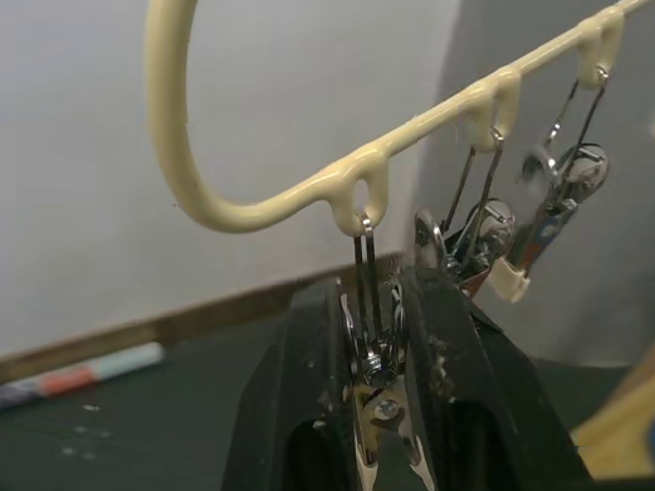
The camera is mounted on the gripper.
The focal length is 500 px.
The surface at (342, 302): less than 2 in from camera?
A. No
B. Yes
A
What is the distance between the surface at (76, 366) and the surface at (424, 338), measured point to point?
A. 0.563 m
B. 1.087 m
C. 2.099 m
B
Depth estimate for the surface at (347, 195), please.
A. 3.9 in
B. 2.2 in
A
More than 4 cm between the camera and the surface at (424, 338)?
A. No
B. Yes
B
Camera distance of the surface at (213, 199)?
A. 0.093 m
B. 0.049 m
A
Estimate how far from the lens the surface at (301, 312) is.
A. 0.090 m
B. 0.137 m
A
